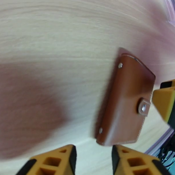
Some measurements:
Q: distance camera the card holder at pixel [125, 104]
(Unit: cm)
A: ~12.9 cm
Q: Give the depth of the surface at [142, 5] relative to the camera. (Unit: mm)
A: ~159 mm
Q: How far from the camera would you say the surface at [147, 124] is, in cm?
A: ~19.9 cm
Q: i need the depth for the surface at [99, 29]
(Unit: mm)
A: ~118 mm
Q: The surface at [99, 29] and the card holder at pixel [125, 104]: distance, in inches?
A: ~3.4 in
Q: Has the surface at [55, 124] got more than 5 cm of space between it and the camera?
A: yes
